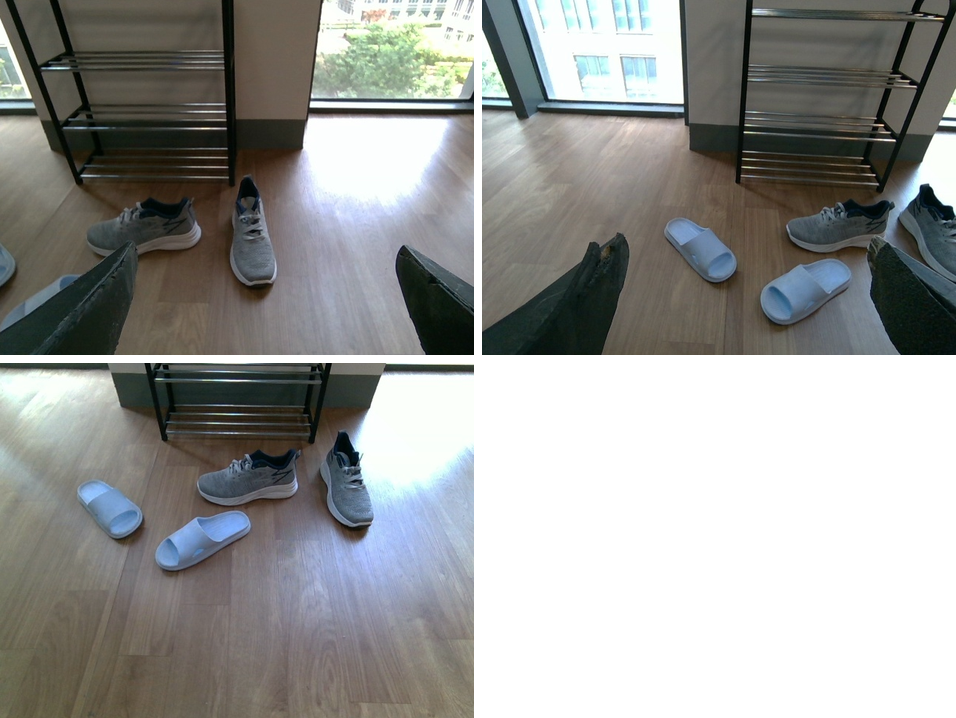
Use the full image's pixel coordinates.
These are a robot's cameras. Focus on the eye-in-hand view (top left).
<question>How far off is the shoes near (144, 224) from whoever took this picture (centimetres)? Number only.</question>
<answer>73.9</answer>
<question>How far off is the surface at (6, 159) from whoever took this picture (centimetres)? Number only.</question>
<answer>115.5</answer>
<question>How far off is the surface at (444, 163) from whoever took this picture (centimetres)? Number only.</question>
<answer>112.3</answer>
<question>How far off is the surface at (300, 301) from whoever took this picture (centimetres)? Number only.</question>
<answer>65.0</answer>
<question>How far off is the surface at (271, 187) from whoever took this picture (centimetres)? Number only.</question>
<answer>99.2</answer>
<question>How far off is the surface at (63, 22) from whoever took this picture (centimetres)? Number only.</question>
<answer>92.0</answer>
